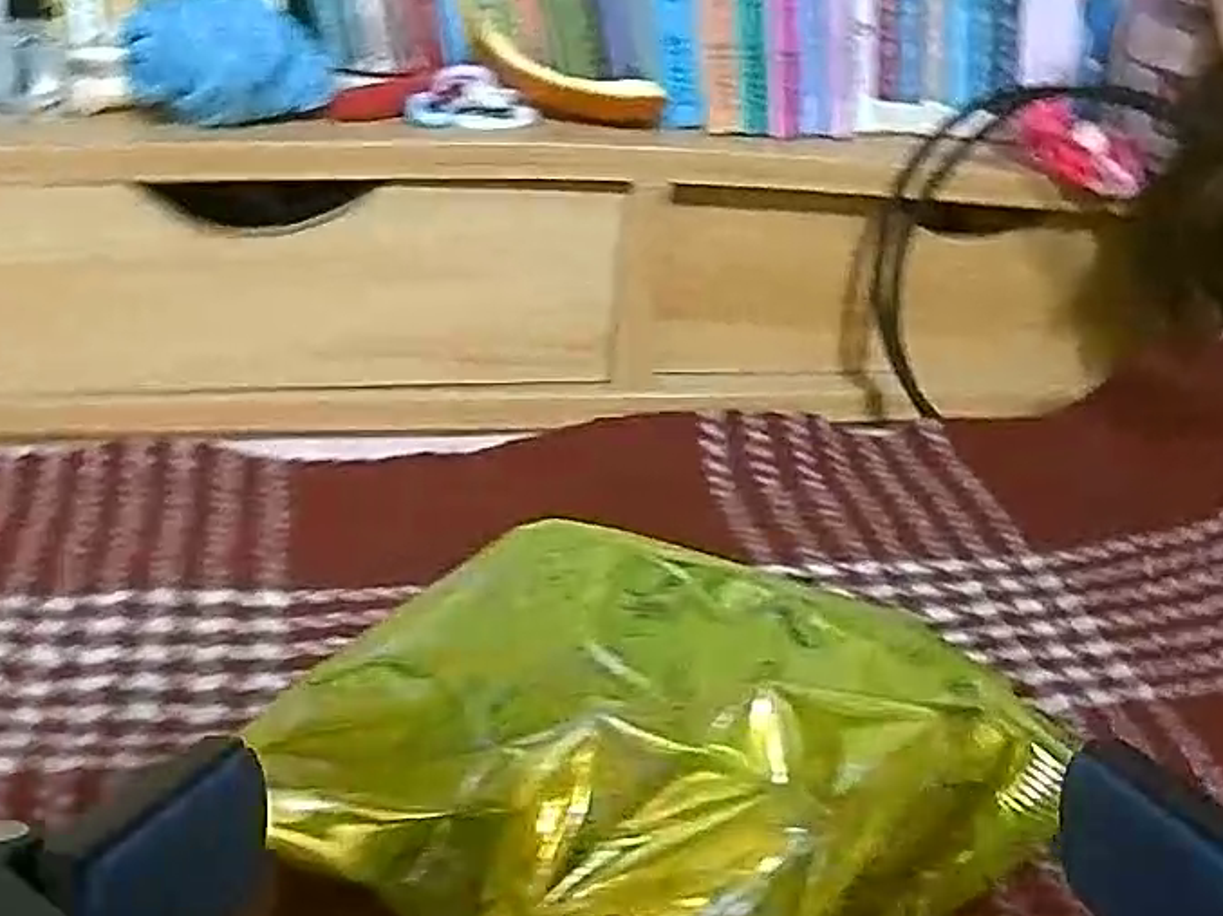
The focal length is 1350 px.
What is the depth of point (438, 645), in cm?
23.7
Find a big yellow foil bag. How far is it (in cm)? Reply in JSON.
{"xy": [665, 790], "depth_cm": 20.5}
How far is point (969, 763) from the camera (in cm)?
20.8
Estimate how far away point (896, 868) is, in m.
0.205
